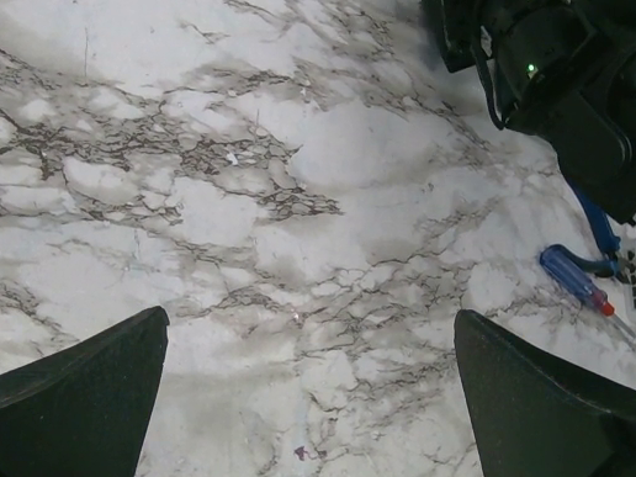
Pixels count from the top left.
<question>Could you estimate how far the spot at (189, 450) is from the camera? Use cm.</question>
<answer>26.8</answer>
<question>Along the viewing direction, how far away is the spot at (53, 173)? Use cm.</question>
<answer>26.3</answer>
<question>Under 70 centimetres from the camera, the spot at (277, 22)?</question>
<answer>yes</answer>
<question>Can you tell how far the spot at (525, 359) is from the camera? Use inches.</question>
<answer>3.9</answer>
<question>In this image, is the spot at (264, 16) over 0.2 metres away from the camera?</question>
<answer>yes</answer>
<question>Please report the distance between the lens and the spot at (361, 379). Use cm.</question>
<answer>34.1</answer>
